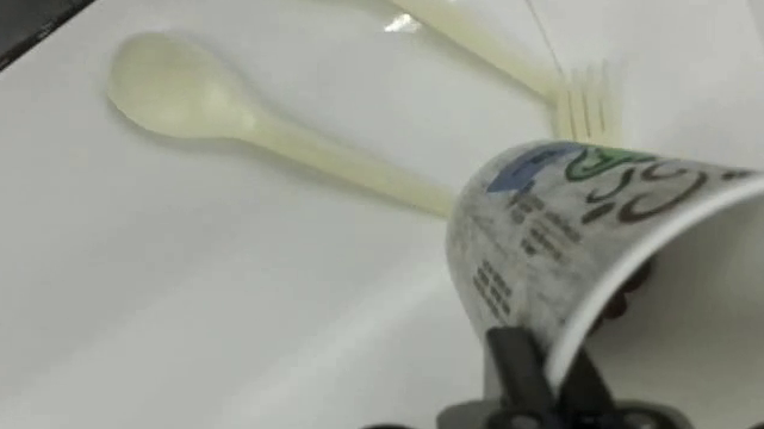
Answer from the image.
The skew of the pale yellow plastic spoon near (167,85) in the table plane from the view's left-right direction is 19°.
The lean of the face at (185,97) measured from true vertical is 88°.
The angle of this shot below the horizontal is 73°.
